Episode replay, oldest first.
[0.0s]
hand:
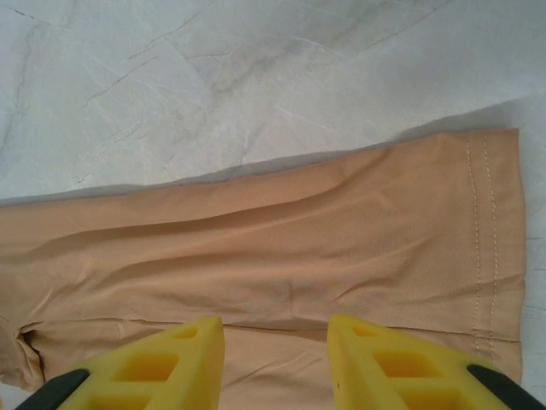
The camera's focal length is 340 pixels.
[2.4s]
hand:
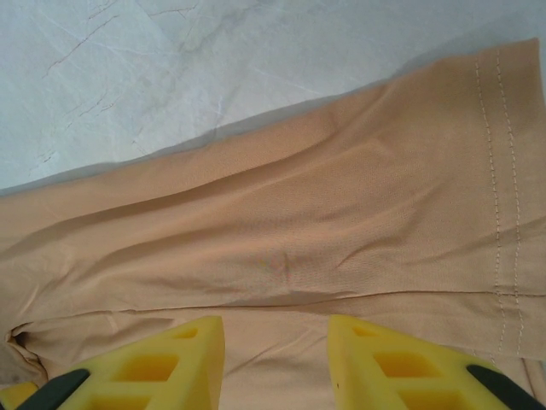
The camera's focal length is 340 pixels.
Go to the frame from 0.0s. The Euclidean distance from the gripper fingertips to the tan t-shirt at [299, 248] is 10.3 cm.
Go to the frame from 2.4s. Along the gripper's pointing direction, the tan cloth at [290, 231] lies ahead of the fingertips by 8.7 cm.
